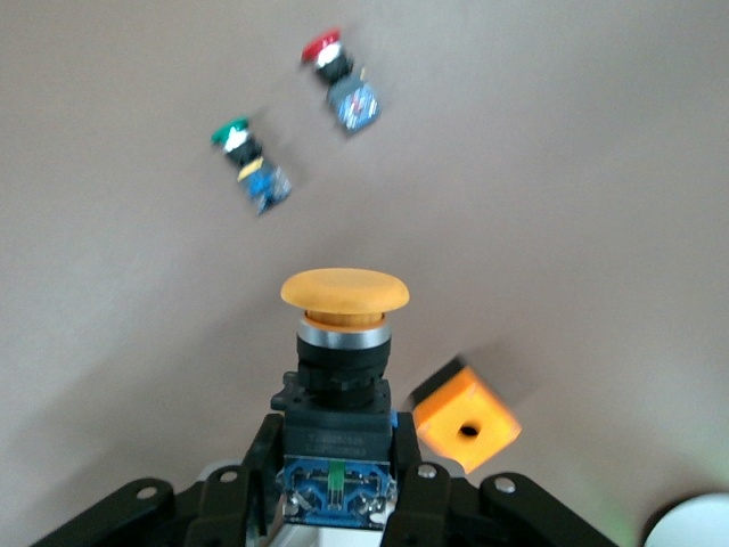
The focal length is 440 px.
Guess how far the spot at pixel <142, 246> is from the lens. In inches, please. Answer: 17.1 in
Distance of the spot at pixel <182, 116> from the lens (inches)? Answer: 15.7 in
Compute the depth of the spot at pixel <70, 25> in camera coordinates. In inches, please. Answer: 14.7 in
Could you tell me how far apart the spot at pixel <182, 116> and the spot at pixel <302, 298> really are (inches)? Answer: 13.1 in
